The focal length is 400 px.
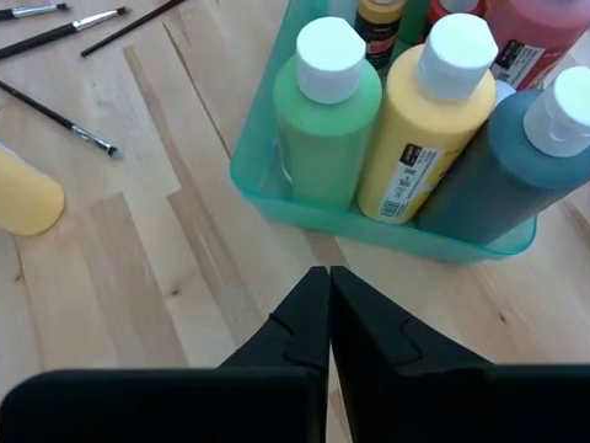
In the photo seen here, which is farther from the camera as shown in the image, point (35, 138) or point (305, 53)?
point (35, 138)

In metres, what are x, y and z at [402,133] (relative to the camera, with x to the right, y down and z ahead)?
(0.050, -0.041, 0.184)

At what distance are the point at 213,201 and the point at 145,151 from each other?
0.241ft

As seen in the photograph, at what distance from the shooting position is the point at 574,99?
0.141 meters

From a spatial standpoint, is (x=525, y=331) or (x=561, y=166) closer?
(x=561, y=166)

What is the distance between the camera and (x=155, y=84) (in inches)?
13.65

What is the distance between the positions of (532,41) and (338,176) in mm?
120

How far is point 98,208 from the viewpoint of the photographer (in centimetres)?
31.1

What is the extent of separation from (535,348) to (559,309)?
34 millimetres

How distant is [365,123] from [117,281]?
8.60 inches

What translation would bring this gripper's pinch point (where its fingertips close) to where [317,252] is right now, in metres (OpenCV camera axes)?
(0.005, 0.005, 0.186)

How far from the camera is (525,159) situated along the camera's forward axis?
162 millimetres

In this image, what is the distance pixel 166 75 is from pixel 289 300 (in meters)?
0.324

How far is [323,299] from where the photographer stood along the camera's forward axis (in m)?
0.083

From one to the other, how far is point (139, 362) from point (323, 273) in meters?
0.224

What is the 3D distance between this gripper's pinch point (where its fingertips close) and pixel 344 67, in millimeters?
86

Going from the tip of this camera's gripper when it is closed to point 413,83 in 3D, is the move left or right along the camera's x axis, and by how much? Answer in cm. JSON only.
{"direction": "right", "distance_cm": 4.0}

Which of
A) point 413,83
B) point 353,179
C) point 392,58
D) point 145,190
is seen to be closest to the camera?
point 413,83

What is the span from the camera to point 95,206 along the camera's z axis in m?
0.312

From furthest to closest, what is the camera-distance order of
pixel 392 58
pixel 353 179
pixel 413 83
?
1. pixel 392 58
2. pixel 353 179
3. pixel 413 83

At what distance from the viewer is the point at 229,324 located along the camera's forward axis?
0.281 metres

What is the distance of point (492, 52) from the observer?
0.486 feet

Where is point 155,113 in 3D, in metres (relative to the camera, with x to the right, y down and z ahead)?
(-0.118, -0.091, 0.337)

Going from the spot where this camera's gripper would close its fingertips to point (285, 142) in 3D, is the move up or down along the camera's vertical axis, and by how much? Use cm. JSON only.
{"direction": "up", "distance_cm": 5.7}

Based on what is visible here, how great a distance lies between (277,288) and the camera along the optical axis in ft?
0.944

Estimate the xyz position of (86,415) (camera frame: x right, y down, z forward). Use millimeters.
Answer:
(-18, 16, 33)

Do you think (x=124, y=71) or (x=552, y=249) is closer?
(x=552, y=249)
